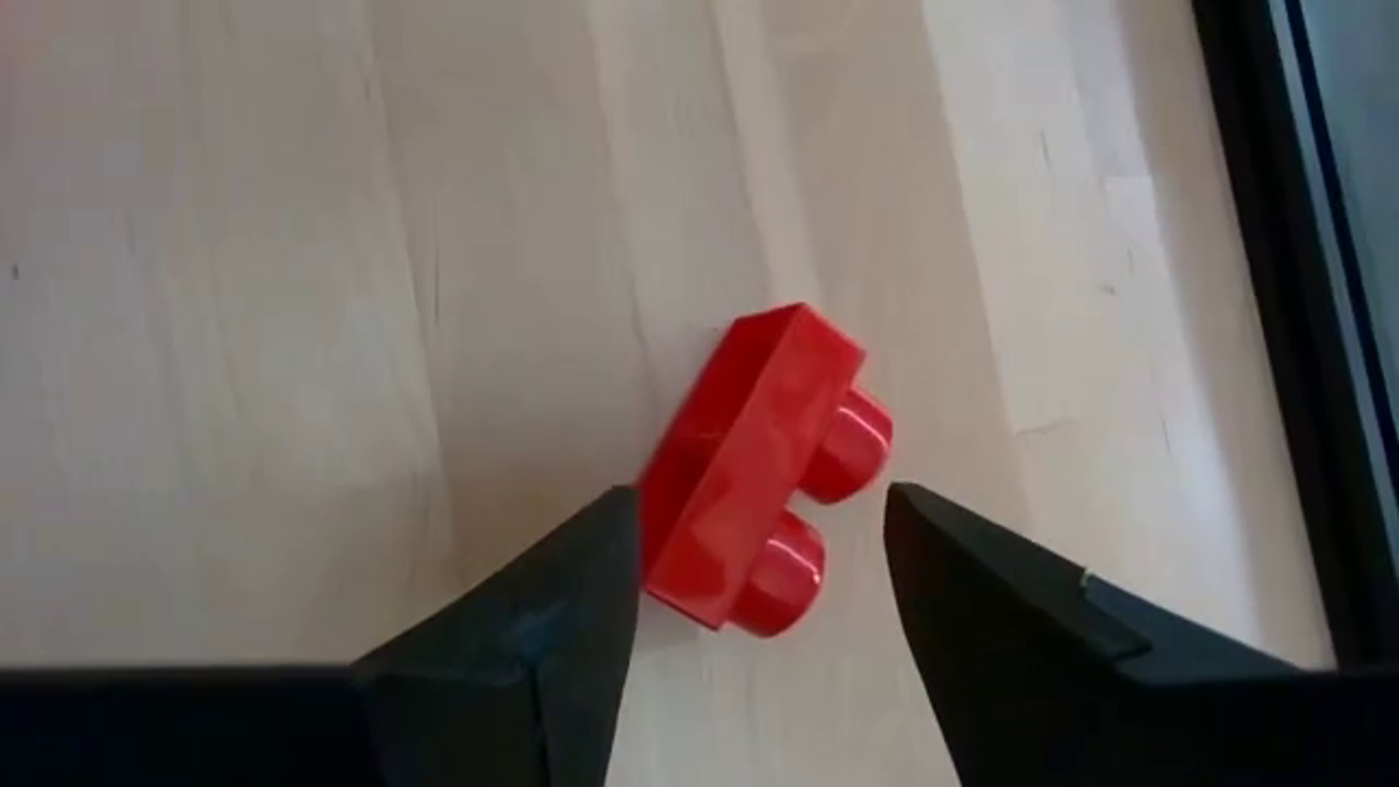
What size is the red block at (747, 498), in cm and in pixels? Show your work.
True span ≈ 6.3 cm
Opposite edges: (687, 616), (835, 328)
Span in pixels = √((835 - 687)² + (616 - 328)²) = 324 px
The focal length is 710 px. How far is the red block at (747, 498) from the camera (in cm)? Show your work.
Distance = focal length · true span / span in pixels = 710 · 6.3 / 324 = 13.8 cm
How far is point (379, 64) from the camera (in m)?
0.153
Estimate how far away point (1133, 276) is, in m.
0.204
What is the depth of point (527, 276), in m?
0.157
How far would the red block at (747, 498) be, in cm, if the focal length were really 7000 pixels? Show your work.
Distance = focal length · true span / span in pixels = 7000 · 6.3 / 324 = 136.1 cm
